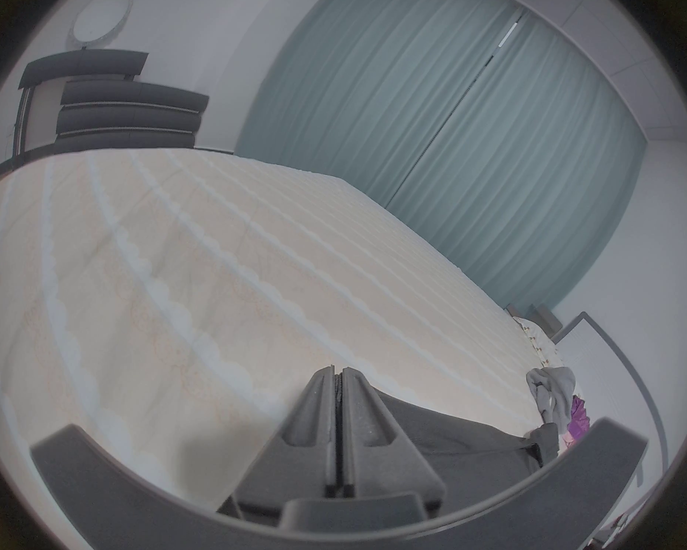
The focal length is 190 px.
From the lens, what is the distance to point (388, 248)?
49.0cm

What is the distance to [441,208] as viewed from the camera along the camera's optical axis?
1237 mm

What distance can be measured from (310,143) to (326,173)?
30.2 cm

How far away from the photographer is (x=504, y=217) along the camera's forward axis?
109.3 cm

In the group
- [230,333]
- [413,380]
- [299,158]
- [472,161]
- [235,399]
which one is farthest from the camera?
[299,158]

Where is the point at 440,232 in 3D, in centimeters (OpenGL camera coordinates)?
(71.0, 31.2, -129.8)

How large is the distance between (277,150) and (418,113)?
47.37 inches

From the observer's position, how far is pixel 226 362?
0.344ft

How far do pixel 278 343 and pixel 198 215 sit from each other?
0.595 ft

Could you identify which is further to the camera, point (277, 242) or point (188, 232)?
point (277, 242)

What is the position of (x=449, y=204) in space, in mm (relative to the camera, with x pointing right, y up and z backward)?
(748, 494, -1207)

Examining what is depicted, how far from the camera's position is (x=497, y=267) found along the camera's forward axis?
1.24 meters

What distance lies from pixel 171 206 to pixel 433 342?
390 millimetres

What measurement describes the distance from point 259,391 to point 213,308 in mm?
70

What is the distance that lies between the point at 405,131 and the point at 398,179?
13.73 inches

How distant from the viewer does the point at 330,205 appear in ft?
1.68

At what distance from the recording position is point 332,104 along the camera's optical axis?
3.898 ft

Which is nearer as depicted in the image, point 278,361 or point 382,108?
point 278,361

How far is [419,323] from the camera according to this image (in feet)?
0.91

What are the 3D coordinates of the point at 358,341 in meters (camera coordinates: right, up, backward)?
(0.015, -0.066, -0.184)

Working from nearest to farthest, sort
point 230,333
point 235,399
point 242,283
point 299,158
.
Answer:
point 235,399 < point 230,333 < point 242,283 < point 299,158

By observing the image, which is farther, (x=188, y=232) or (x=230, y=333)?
(x=188, y=232)

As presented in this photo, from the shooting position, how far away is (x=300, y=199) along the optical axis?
407 millimetres
